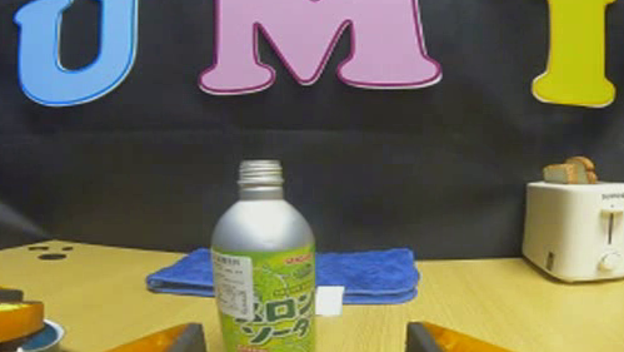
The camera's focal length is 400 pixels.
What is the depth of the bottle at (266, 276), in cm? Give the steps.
Actual span: about 6.6 cm
Edges: (212, 278), (315, 275)
Apparent span = sqrt((315 - 212)^2 + (278 - 275)^2) = 103 px
Distance = focal length * actual span / apparent span = 400 * 6.6 / 103 = 25.6 cm
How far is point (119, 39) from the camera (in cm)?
58.6
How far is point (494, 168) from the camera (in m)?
0.571
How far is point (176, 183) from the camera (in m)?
0.652
